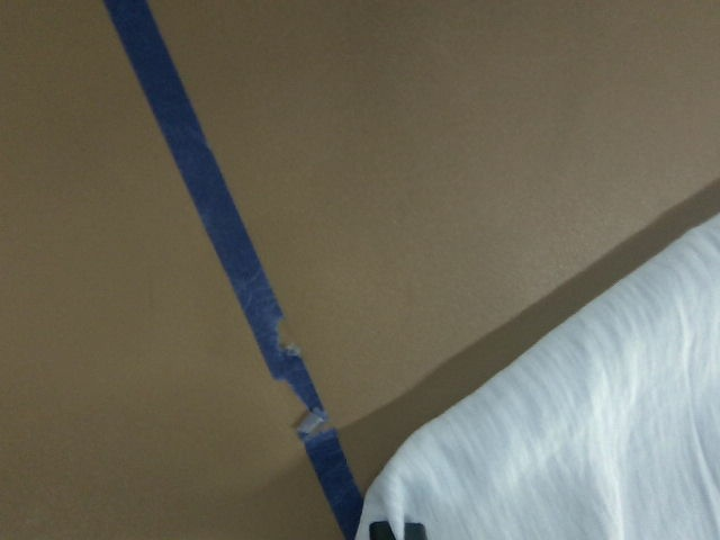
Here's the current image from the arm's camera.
farther-by point <585, 223> vs point <72, 342> (centimeters): 3.1
depth to point <459, 141> (centimeters): 15.9
estimated depth of point <397, 23> (centimeters): 15.0
lens-to-point <279, 55> distance (centimeters): 14.4
distance point <653, 43> to point <585, 223> (centimeters): 6.3
